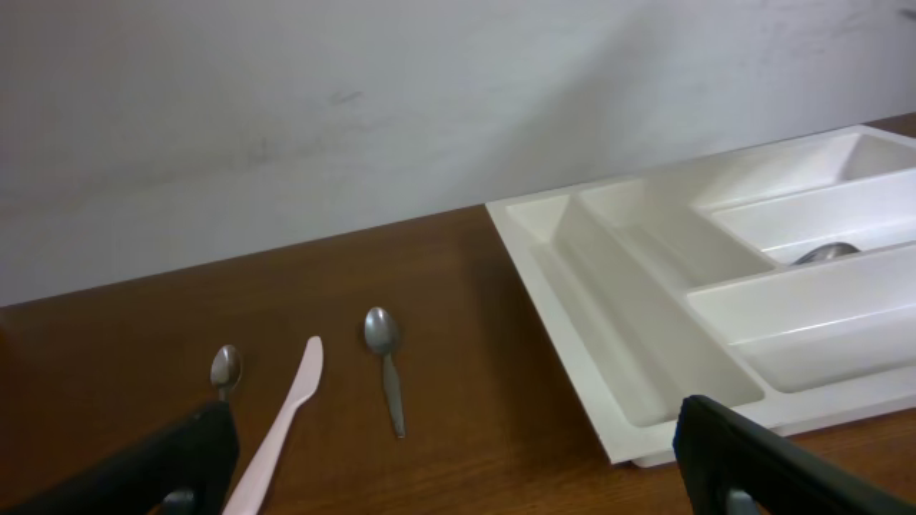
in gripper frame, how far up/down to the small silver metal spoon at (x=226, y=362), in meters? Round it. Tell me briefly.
Shift 0.19 metres down.
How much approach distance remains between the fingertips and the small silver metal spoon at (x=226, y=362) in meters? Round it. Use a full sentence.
The forward distance from the fingertips along the tool axis to the small silver metal spoon at (x=226, y=362) is 0.25 metres.
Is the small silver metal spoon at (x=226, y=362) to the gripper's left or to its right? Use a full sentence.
To center on the small silver metal spoon at (x=226, y=362), the arm must translate left.
